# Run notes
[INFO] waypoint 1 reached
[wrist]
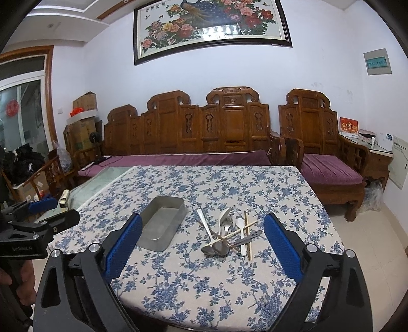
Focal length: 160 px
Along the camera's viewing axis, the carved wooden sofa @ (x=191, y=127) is 158.1 cm out.
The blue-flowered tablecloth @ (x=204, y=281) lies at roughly 30.3 cm from the camera.
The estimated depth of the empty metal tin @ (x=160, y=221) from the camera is 51.4 cm.
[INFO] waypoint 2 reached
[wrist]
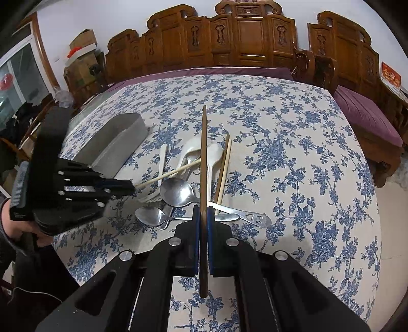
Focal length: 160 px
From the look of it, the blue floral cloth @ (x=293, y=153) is 25.5 cm from the camera.
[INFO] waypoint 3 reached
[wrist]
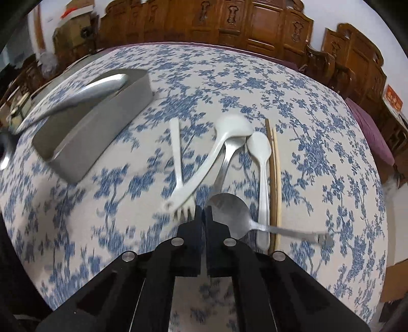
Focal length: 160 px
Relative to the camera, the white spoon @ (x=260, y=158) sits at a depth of 17.6 cm.
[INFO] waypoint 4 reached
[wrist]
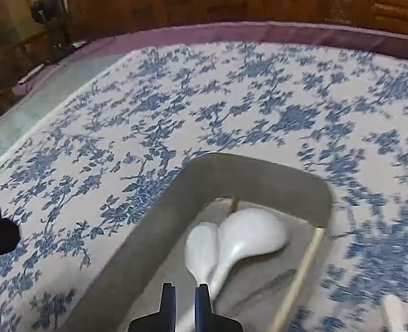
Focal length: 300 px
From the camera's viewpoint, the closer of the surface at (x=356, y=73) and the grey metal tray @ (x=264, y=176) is the grey metal tray @ (x=264, y=176).
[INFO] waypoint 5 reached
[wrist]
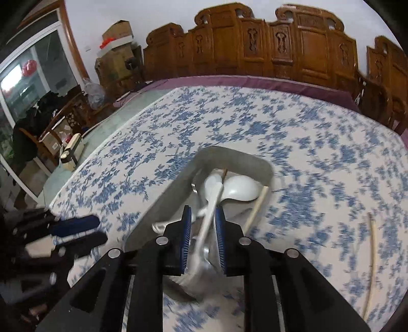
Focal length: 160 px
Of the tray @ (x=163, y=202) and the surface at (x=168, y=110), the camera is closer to the tray @ (x=163, y=202).
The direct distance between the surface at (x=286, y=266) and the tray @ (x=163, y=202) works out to 18.3 cm.
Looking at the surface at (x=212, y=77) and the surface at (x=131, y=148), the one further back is the surface at (x=212, y=77).
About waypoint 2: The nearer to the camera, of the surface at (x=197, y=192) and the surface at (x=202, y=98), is the surface at (x=197, y=192).
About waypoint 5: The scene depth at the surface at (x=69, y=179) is 40.1 cm.
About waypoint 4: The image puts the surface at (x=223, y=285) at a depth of 21.5 cm.
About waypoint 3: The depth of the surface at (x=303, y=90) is 32.7 cm.
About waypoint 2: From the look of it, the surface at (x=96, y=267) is 17.6 cm from the camera.
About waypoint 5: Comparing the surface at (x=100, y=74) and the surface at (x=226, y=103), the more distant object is the surface at (x=100, y=74).
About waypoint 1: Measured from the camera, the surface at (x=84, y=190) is 77.2 cm away.
